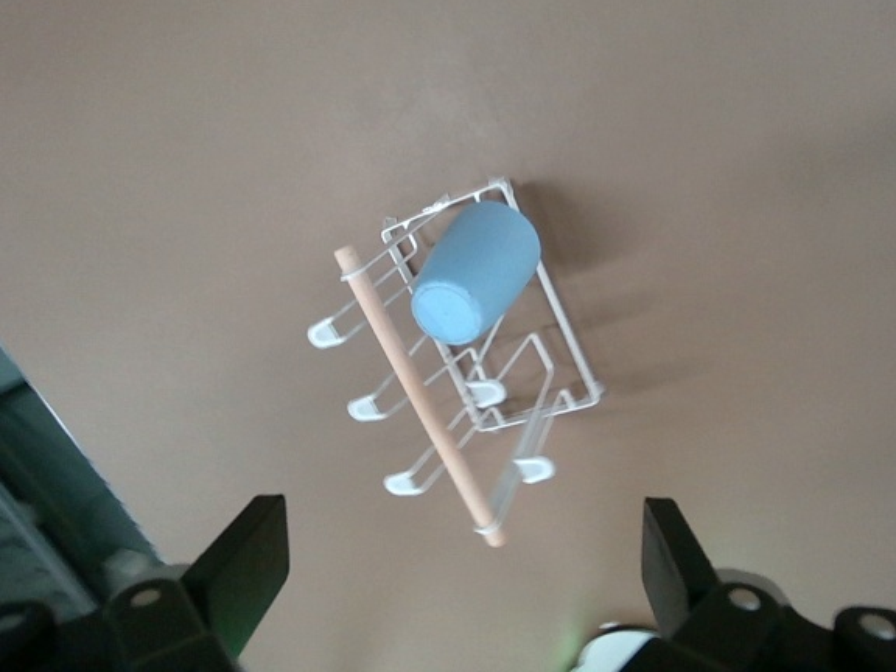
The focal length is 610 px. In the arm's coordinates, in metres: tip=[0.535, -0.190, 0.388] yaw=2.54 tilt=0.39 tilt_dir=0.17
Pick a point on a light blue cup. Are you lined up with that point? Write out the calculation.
Light blue cup: pixel (483, 263)
Spot straight below the gripper: (617, 223)
Gap right in the image ≈ -0.077 m
Gap up in the image ≈ -0.002 m
Image right, in the arm's axes = (cos(yaw), sin(yaw)) = (cos(2.54), sin(2.54)) = (-0.824, 0.566)
Image up, in the arm's axes = (-sin(yaw), cos(yaw)) = (-0.566, -0.824)
Move = gap right × image right + gap up × image up = -0.077 × (-0.824, 0.566) + (-0.002) × (-0.566, -0.824) = (0.065, -0.042) m
Target = tip + move = (0.535, -0.190) + (0.065, -0.042) = (0.600, -0.232) m
Length of the move = √(0.065² + (-0.042)²) = 0.077 m
Lined up (within 0.02 m)? 0.077 ≥ 0.02, so no
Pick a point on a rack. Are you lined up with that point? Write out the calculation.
Rack: pixel (523, 375)
Spot straight below the gripper: (617, 223)
Gap right in the image ≈ -0.085 m
Gap up in the image ≈ -0.158 m
Image right, in the arm's axes = (cos(yaw), sin(yaw)) = (cos(2.54), sin(2.54)) = (-0.824, 0.566)
Image up, in the arm's axes = (-sin(yaw), cos(yaw)) = (-0.566, -0.824)
Move = gap right × image right + gap up × image up = -0.085 × (-0.824, 0.566) + (-0.158) × (-0.566, -0.824) = (0.159, 0.082) m
Target = tip + move = (0.535, -0.190) + (0.159, 0.082) = (0.694, -0.108) m
Length of the move = √(0.159² + 0.082²) = 0.179 m
Lined up (within 0.02 m)? 0.179 ≥ 0.02, so no
